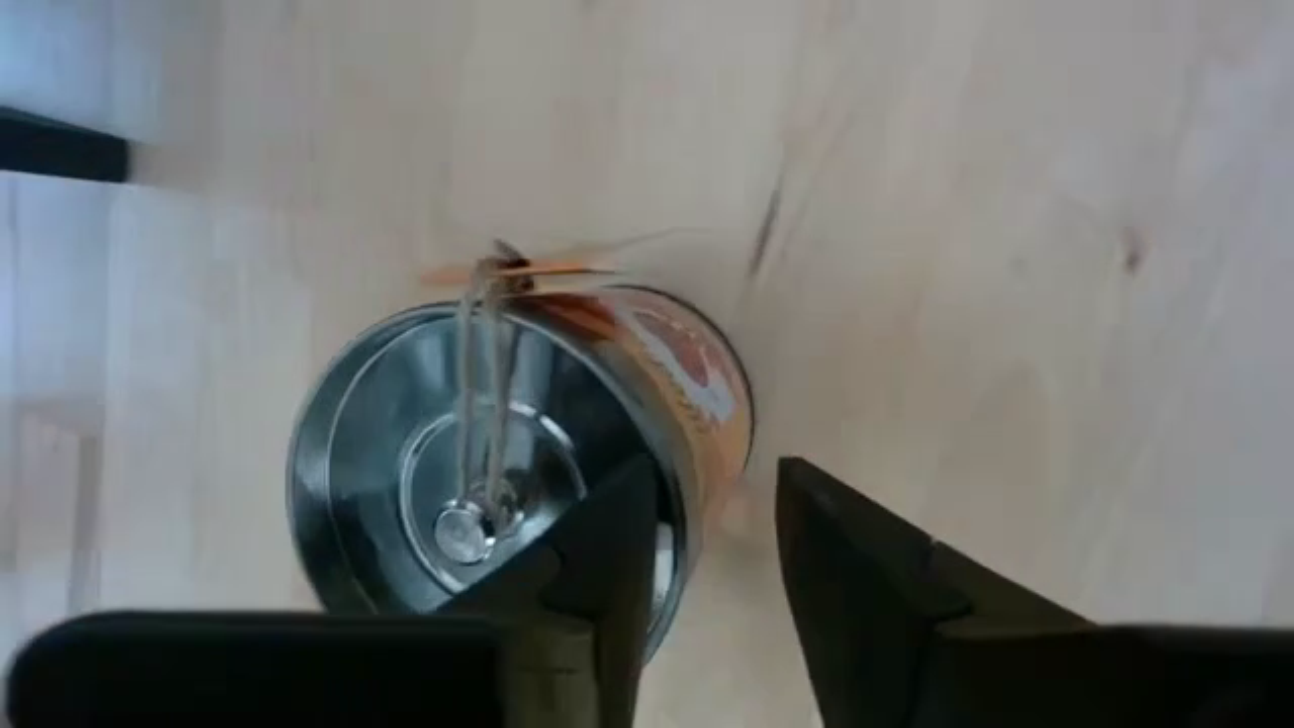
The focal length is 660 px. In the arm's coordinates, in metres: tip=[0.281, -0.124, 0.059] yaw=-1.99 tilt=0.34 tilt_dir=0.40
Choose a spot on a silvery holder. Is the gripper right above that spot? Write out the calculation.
Silvery holder: pixel (514, 476)
Where the gripper would land: (728, 460)
Gap right in the picture ≈ -0.033 m
Gap up in the picture ≈ 0.001 m
Picture right, in the arm's axes = (cos(yaw), sin(yaw)) = (cos(-1.99), sin(-1.99)) = (-0.407, -0.913)
Picture up, in the arm's axes = (-sin(yaw), cos(yaw)) = (0.913, -0.407)
Move = gap right × picture right + gap up × picture up = -0.033 × (-0.407, -0.913) + 0.001 × (0.913, -0.407) = (0.014, 0.030) m
Target = tip + move = (0.281, -0.124) + (0.014, 0.030) = (0.295, -0.094) m
Length of the move = √(0.014² + 0.030²) = 0.033 m
Lined up (within 0.02 m)? 0.033 ≥ 0.02, so no
